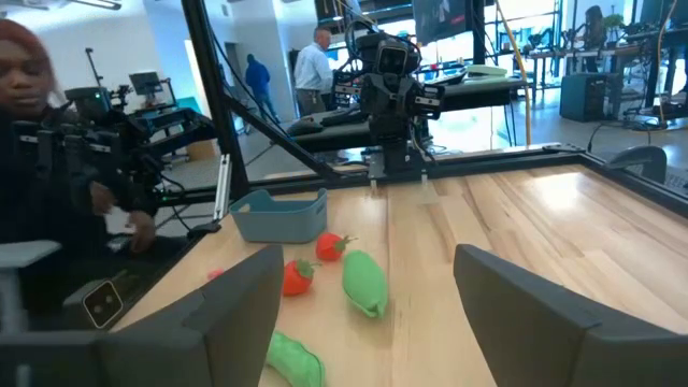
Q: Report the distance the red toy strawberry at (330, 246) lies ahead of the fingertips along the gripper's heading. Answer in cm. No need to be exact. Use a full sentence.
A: Projected onto the approach axis, the distance from the fingertips to the red toy strawberry at (330, 246) comes to 34 centimeters.
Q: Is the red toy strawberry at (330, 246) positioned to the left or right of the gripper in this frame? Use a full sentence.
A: To bring the tool in line with the red toy strawberry at (330, 246), nudge it left.
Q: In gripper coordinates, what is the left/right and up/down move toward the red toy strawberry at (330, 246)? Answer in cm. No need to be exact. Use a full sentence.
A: The gripper should go 2 centimeters to the left and 18 centimeters down.
